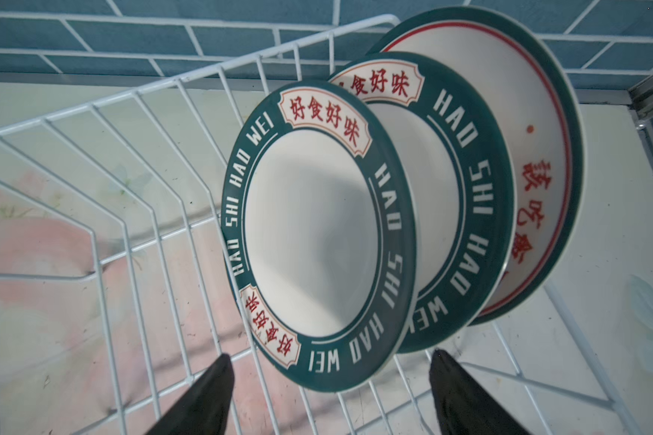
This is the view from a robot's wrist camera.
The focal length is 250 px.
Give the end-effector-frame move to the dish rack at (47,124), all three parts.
left: 15.9 cm, then up: 6.9 cm, then forward: 9.3 cm

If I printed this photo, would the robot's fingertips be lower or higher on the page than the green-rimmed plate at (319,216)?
lower

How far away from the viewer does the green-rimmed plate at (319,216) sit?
16.4 cm

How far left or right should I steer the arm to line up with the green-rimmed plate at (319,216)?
left: 0.4 cm

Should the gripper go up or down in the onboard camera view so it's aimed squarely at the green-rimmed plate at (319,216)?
up

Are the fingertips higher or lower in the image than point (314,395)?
higher

